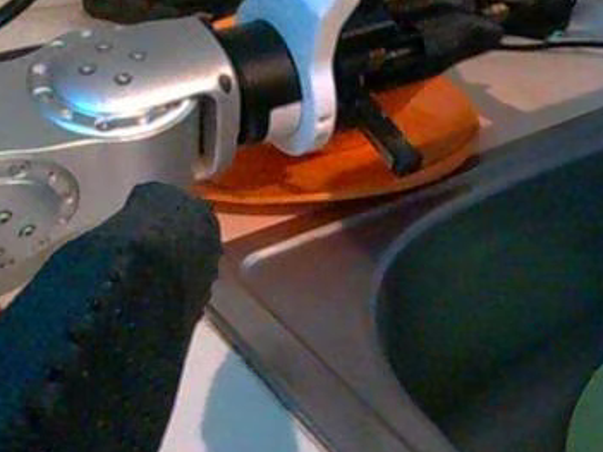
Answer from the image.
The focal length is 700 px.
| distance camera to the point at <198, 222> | 102 millimetres |
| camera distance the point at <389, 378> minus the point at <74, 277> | 203 millimetres |
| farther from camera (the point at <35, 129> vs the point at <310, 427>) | The point at <310, 427> |
